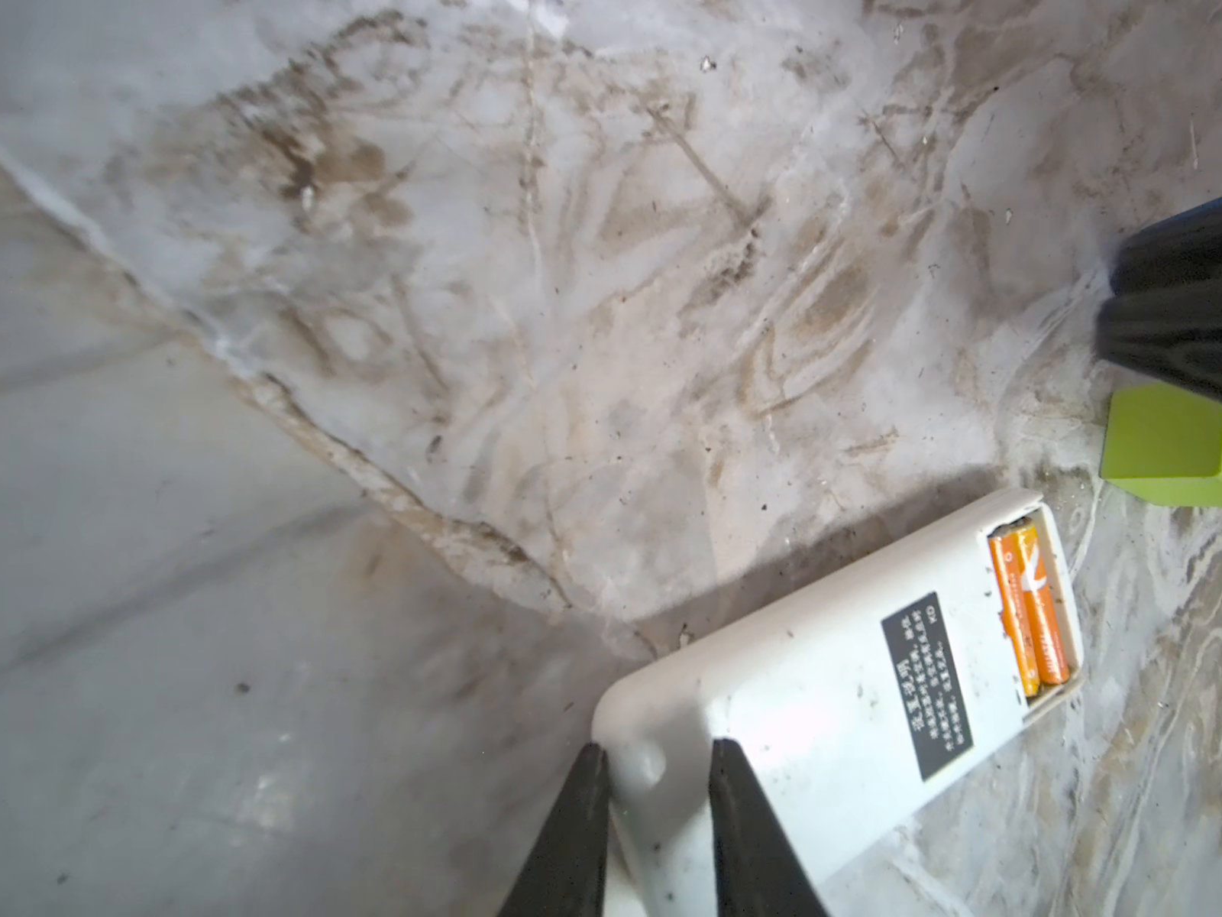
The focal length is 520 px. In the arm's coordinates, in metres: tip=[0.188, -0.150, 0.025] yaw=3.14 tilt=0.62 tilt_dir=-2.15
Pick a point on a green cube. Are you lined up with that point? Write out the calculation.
Green cube: pixel (1188, 453)
Spot straight below the gripper: (653, 779)
Gap right in the picture ≈ 0.165 m
Gap up in the picture ≈ 0.060 m
Picture right, in the arm's axes = (cos(yaw), sin(yaw)) = (cos(3.14), sin(3.14)) = (-1.000, 0.002)
Picture up, in the arm's axes = (-sin(yaw), cos(yaw)) = (-0.002, -1.000)
Move = gap right × picture right + gap up × picture up = 0.165 × (-1.000, 0.002) + 0.060 × (-0.002, -1.000) = (-0.165, -0.060) m
Goal = tip + move = (0.188, -0.150) + (-0.165, -0.060) = (0.023, -0.210) m
Length of the move = √((-0.165)² + (-0.060)²) = 0.176 m
Lined up (within 0.02 m)? 0.176 ≥ 0.02, so no
